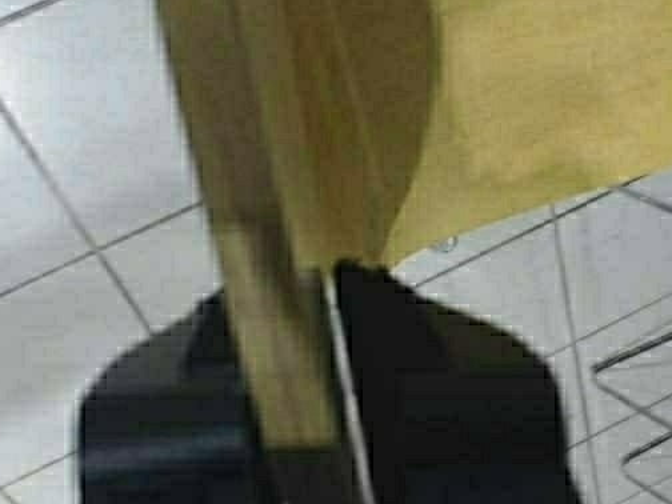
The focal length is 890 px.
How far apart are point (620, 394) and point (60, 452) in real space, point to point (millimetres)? Best guess: 799 millimetres.
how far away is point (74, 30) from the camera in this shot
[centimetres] The camera is 83.3 centimetres from point (74, 30).
